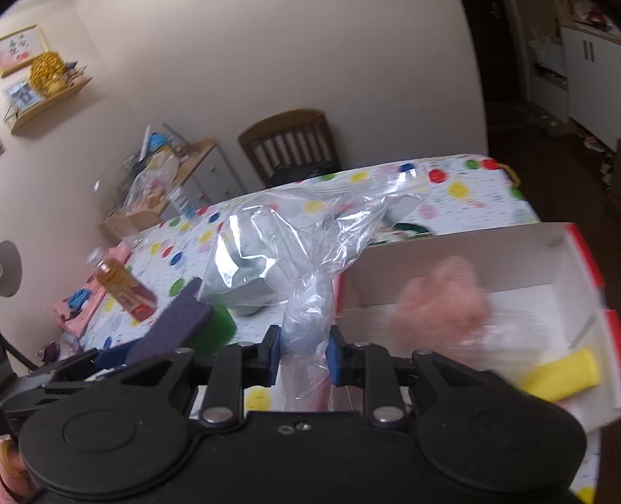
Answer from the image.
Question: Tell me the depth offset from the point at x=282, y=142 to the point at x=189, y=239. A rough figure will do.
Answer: -55 cm

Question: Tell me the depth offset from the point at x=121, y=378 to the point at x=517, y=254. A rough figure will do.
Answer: 20 cm

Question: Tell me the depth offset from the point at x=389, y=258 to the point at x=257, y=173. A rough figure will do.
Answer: 108 cm

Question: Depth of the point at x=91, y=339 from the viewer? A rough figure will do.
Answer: 61 cm

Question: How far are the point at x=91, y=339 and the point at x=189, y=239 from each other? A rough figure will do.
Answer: 40 cm

